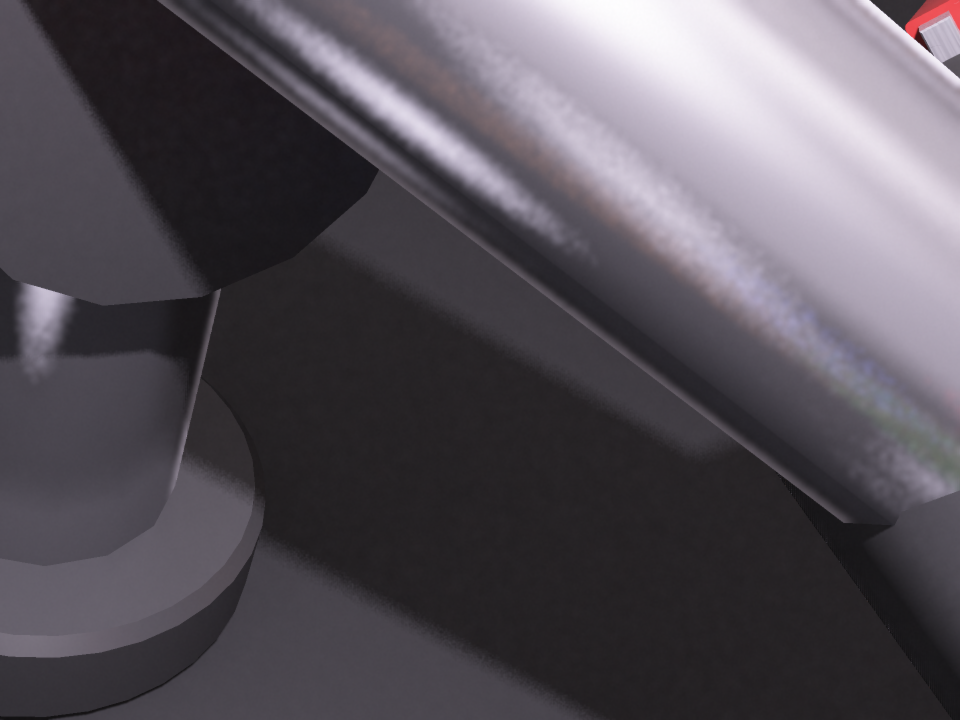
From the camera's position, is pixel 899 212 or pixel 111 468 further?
pixel 111 468

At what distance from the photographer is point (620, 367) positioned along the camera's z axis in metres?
0.62

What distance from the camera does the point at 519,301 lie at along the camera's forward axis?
24.91 inches

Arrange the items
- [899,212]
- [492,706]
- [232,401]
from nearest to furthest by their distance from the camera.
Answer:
[899,212], [492,706], [232,401]

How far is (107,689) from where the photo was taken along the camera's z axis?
0.43 m

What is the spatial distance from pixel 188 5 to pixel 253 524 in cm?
22.8

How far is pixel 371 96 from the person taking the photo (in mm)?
259

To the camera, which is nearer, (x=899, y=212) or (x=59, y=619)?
(x=899, y=212)

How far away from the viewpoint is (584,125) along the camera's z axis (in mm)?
253

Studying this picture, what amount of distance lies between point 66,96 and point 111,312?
8.0 centimetres

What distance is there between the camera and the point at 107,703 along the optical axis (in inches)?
17.30

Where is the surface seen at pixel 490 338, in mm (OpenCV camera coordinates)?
(4, -8, 611)

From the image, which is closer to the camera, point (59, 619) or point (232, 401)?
point (59, 619)

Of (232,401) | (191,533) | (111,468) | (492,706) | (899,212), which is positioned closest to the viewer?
(899,212)

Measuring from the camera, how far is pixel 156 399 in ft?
1.33

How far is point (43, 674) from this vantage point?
1.375ft

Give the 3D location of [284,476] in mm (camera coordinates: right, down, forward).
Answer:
(-65, 39, 528)

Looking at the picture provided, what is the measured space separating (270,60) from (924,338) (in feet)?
0.39

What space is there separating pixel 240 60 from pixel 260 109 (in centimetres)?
5.5

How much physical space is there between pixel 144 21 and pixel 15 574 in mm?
185

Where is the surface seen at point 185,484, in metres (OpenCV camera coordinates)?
(-0.087, 0.037, 0.466)

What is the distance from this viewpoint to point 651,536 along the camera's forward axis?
55.6cm

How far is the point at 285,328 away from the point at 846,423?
1.100 ft
